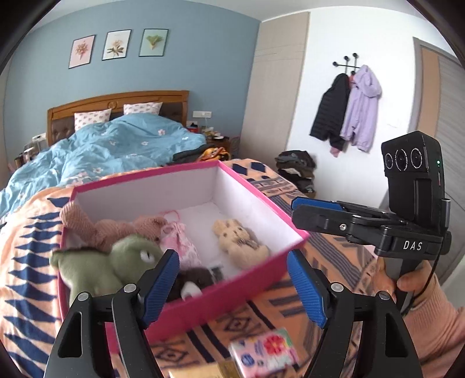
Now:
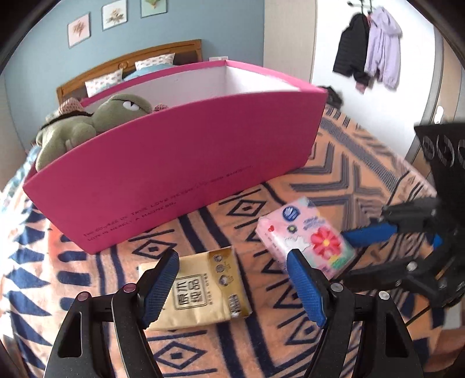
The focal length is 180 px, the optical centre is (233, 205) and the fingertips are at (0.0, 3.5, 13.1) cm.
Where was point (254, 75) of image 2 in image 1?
[245, 192]
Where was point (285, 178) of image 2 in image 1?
[265, 295]
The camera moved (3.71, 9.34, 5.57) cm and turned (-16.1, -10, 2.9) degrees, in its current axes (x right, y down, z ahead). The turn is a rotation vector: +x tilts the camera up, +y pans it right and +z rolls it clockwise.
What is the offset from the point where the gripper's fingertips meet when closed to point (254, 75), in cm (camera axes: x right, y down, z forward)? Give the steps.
Match in image 1: (245, 192)
Lens distortion: too large to triangulate
Estimated depth ~ 22.8 cm
Right of the camera ~ 3.3 cm
Down from the camera ~ -20.4 cm
From the fingertips = (right, down, depth) - fingertips = (3.3, -20.4, 22.8) - (0.0, 3.5, 13.1) = (3.3, -23.9, 9.7) cm
If I closed now, would that point be between the fingertips? no
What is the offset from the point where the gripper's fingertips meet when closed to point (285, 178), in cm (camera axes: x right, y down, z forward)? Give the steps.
Match in image 1: (265, 295)
Lens distortion: too large to triangulate
Estimated depth ~ 20.8 cm
Right of the camera ~ 6.2 cm
Down from the camera ~ -3.2 cm
From the fingertips = (right, down, depth) - fingertips = (6.2, -3.2, 20.8) - (0.0, 3.5, 13.1) = (6.2, -6.7, 7.7) cm
If I closed now, would that point be between the fingertips? no
